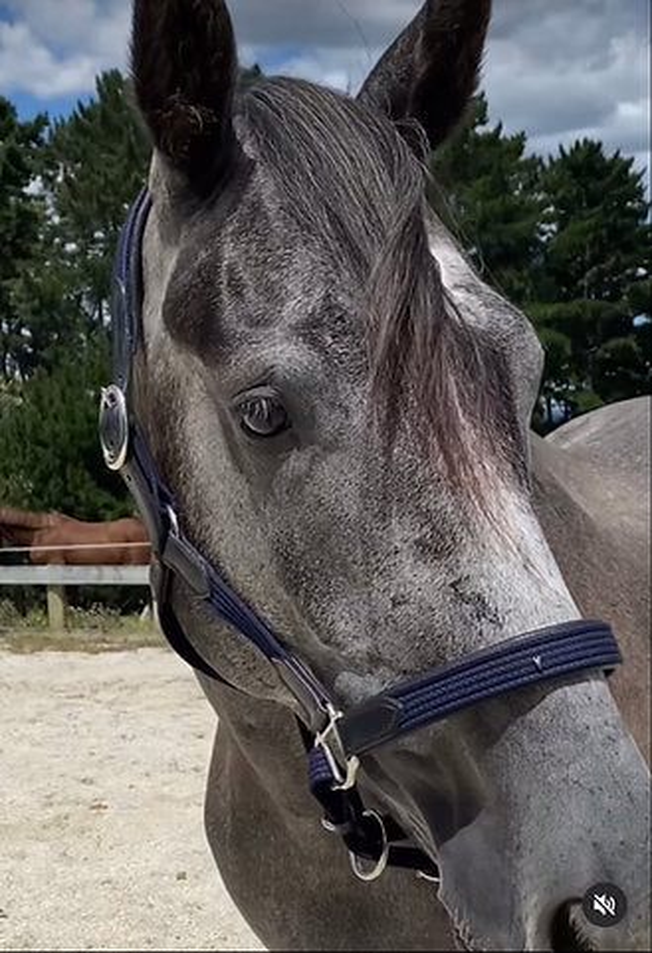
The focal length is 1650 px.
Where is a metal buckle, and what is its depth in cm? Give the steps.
Location: (329, 755)
Edge pixels: (327, 704), (347, 789)
Span in pixels = √((347 − 327)² + (789 − 704)²) = 87 px
Physical span ≈ 5.6 cm
Depth = focal length × physical span / span in pixels = 1650 × 5.6 / 87 = 106.2 cm
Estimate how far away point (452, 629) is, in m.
0.975
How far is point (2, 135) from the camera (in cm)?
135.5
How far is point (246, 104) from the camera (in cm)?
114.7
